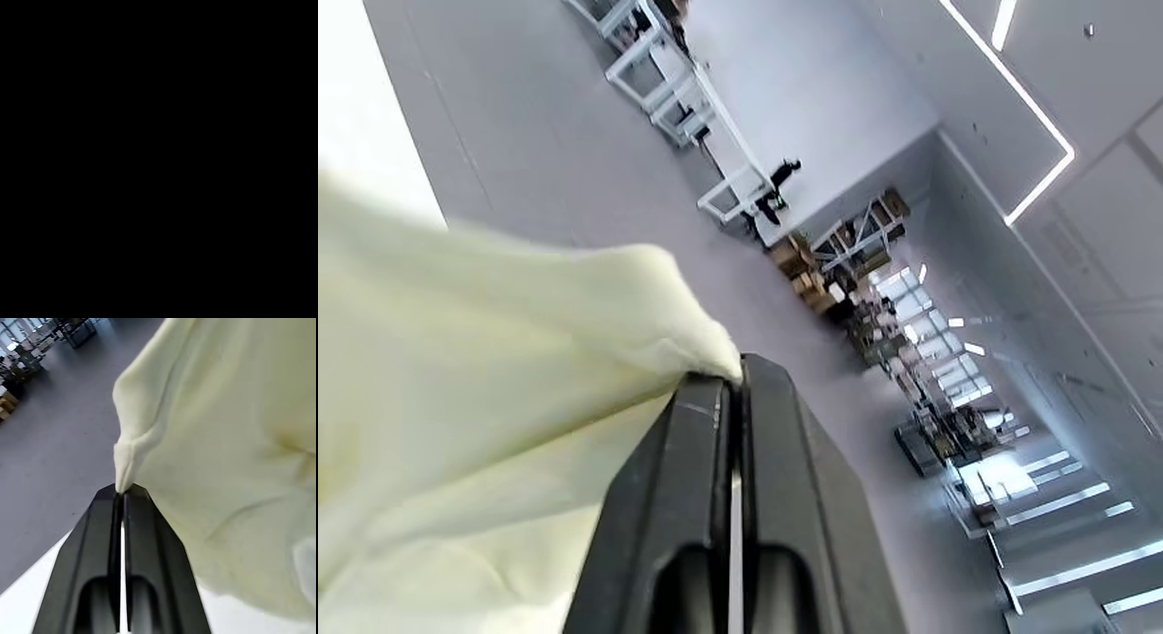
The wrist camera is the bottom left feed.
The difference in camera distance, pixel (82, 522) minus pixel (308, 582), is -11 cm.
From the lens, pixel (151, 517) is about 7 cm away.
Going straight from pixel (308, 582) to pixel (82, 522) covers 20 cm.
